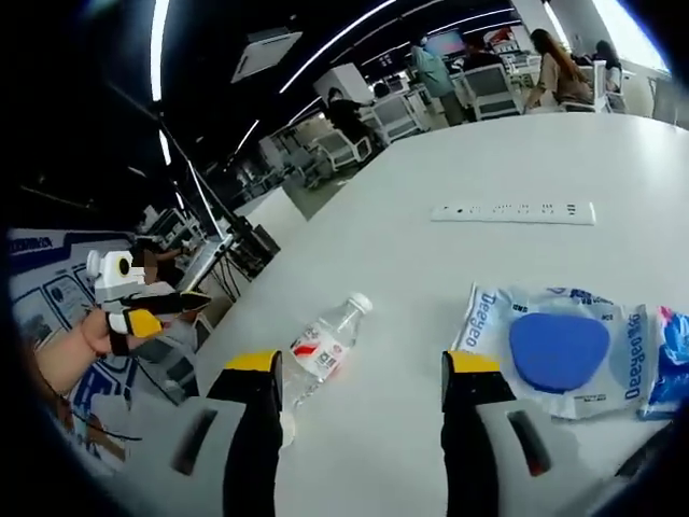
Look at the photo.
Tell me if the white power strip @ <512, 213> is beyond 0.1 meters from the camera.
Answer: Yes.
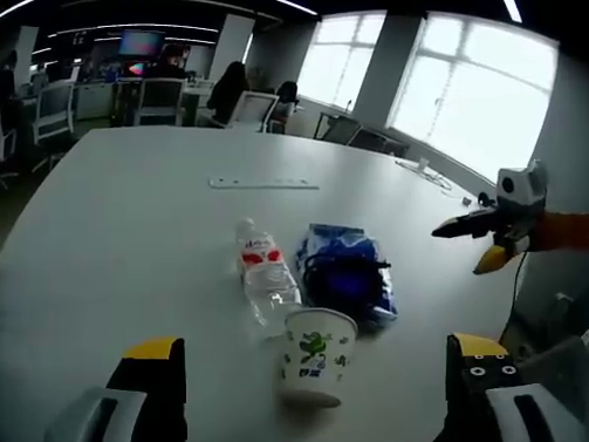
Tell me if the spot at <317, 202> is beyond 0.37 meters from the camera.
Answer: Yes.
